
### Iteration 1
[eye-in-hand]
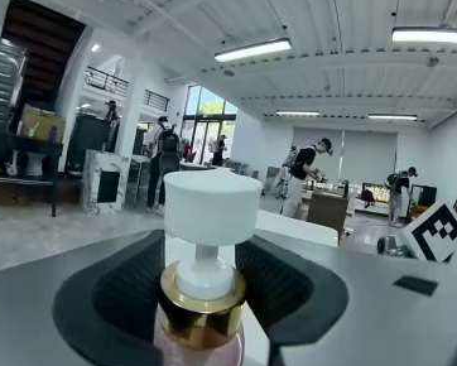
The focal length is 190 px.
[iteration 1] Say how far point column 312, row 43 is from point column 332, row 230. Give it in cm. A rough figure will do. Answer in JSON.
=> {"value_cm": 253}
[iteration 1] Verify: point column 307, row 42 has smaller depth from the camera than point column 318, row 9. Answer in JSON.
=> {"value": false}

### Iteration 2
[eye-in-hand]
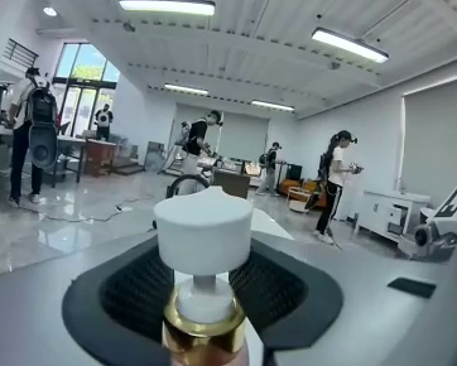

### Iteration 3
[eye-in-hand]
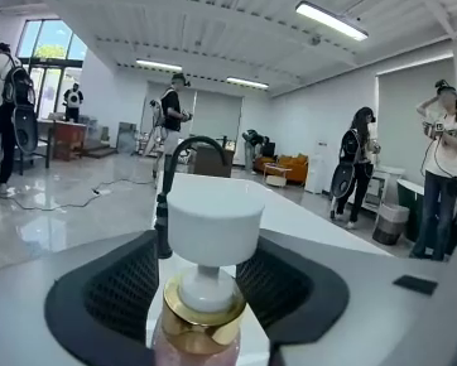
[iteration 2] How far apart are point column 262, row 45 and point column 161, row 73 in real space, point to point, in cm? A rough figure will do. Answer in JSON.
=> {"value_cm": 272}
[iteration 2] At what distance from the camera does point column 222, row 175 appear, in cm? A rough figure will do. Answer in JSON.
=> {"value_cm": 238}
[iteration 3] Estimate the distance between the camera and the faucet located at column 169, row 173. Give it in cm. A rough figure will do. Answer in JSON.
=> {"value_cm": 66}
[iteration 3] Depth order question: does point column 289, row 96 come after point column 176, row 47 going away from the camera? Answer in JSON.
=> {"value": true}
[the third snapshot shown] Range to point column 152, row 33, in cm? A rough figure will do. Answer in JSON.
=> {"value_cm": 284}
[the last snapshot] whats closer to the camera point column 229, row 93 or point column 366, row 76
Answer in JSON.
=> {"value": "point column 366, row 76"}
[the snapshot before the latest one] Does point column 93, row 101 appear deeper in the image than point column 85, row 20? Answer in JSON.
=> {"value": true}
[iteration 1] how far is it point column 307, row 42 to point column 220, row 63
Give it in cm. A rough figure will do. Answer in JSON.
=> {"value_cm": 175}
